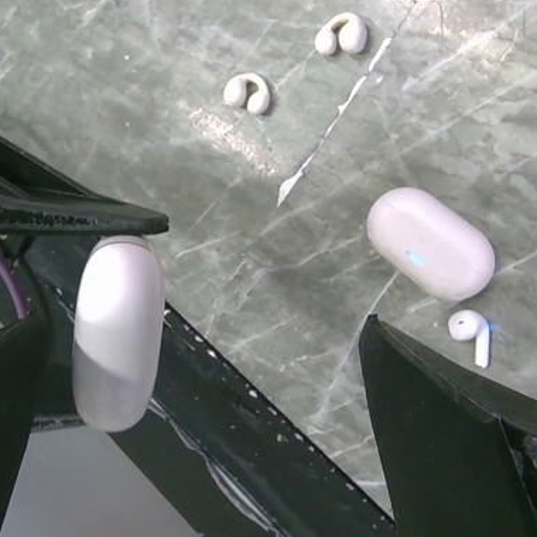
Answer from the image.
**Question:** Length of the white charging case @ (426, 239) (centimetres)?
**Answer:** 7 cm

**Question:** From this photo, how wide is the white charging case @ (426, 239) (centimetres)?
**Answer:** 4 cm

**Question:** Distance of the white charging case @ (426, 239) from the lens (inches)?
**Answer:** 11 in

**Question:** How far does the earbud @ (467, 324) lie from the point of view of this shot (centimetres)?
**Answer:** 28 cm

